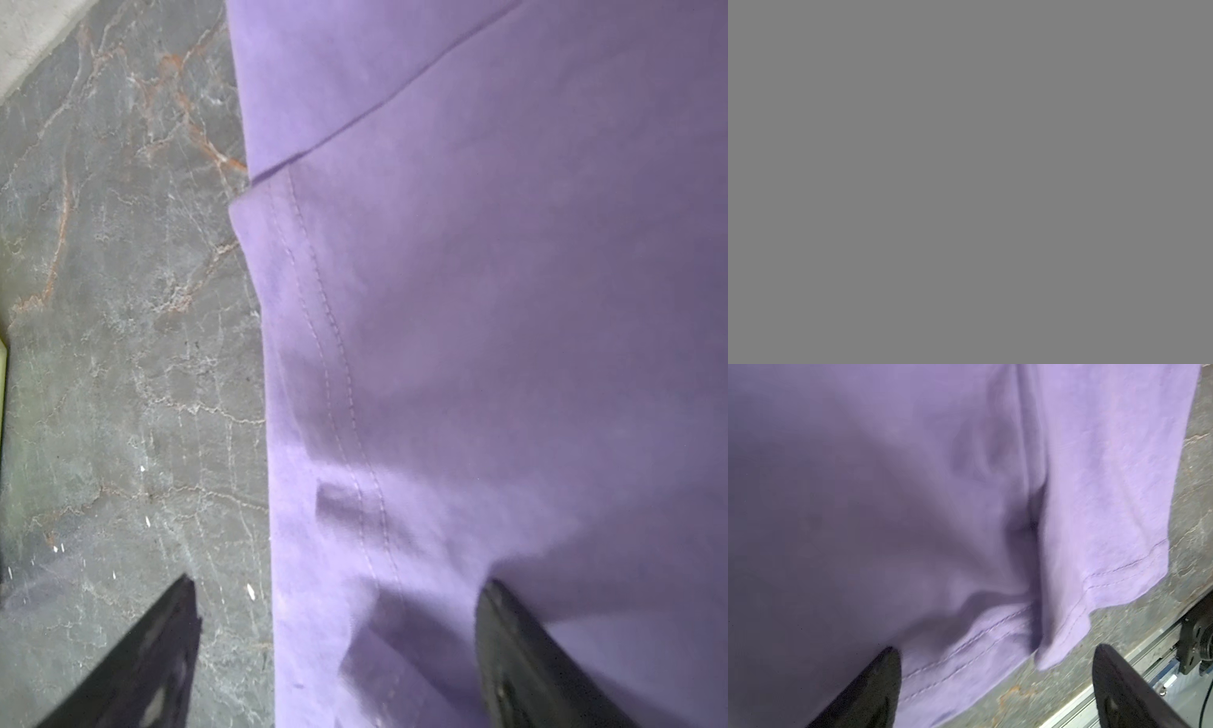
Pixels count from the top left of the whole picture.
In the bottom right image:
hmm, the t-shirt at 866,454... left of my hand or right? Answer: Left.
